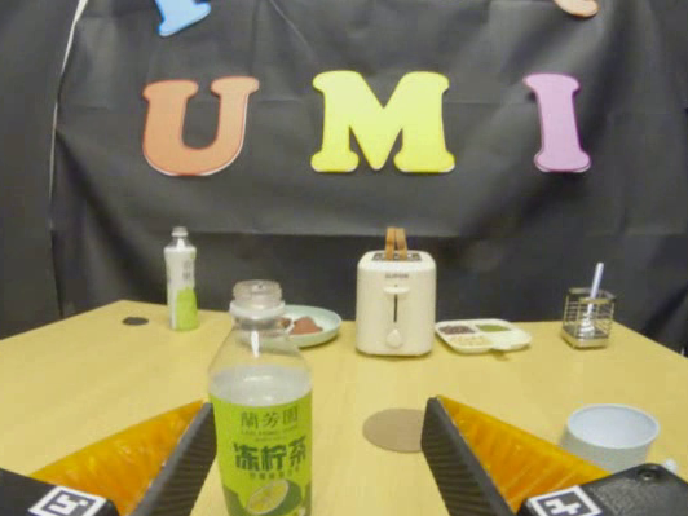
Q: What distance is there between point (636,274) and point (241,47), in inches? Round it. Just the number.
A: 48
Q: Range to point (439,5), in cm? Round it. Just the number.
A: 88
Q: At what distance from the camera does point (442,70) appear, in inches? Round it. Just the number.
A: 35
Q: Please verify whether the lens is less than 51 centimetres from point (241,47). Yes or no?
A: No.
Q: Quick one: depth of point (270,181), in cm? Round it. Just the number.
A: 92
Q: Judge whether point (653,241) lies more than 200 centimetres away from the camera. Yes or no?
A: No.
